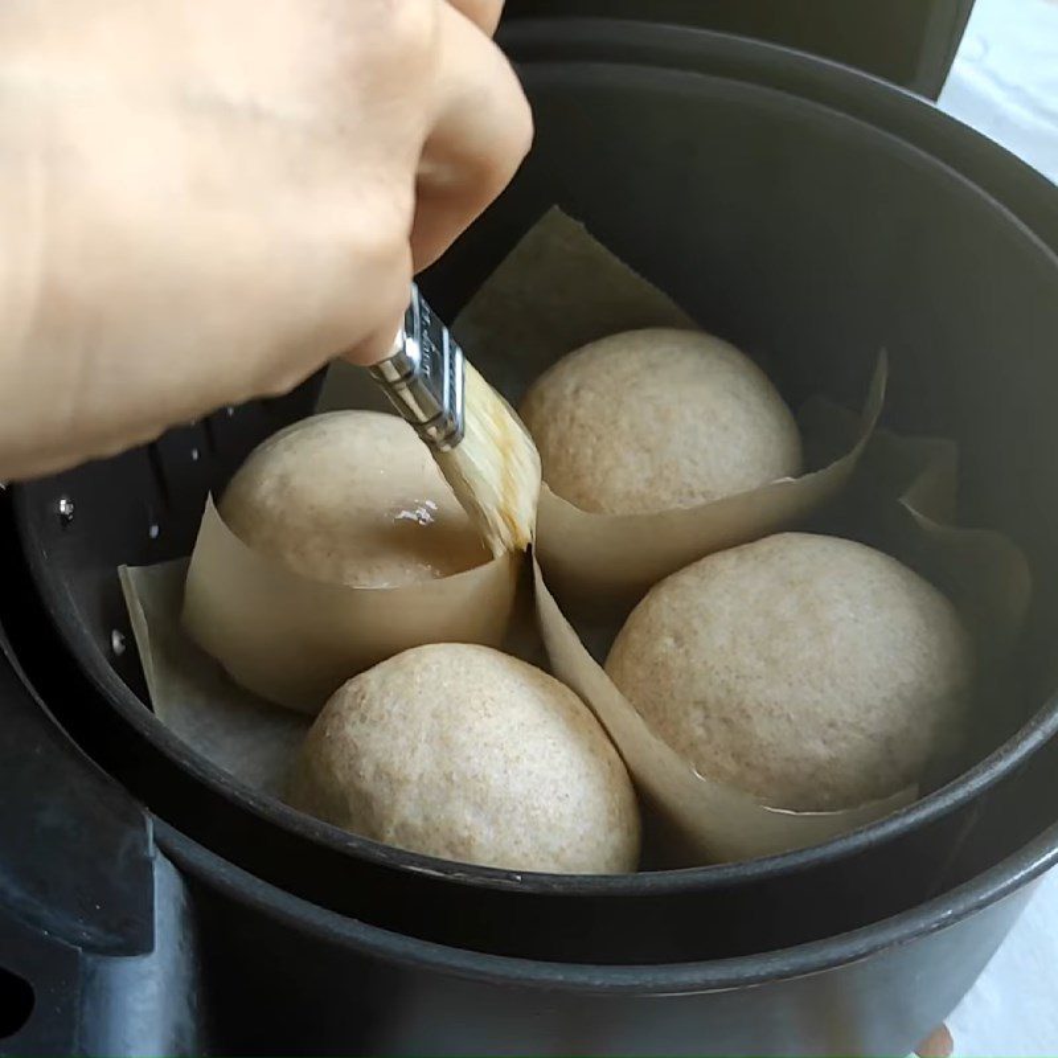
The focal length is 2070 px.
the metal ferrule of brush at (426, 376) observed depth = 0.404 meters
the dough ball at (799, 671) distance from the metal ferrule of brush at (426, 376) = 0.097 meters
distance from camera to the brush bristles at (493, 468) = 0.438 meters
the dough ball at (799, 671) depth from viewpoint = 0.421 meters
far object the spot at (121, 750) vs the spot at (650, 85) = the spot at (650, 85)
